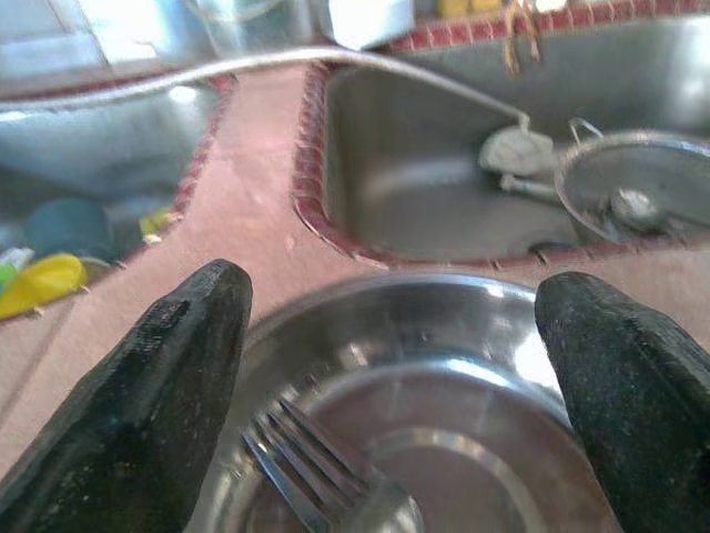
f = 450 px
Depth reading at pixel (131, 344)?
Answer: about 6.6 cm
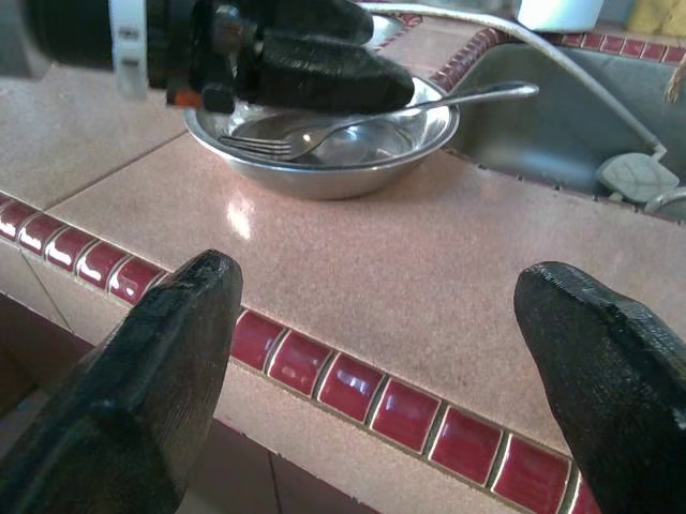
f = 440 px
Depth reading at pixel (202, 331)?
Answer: about 7.5 cm
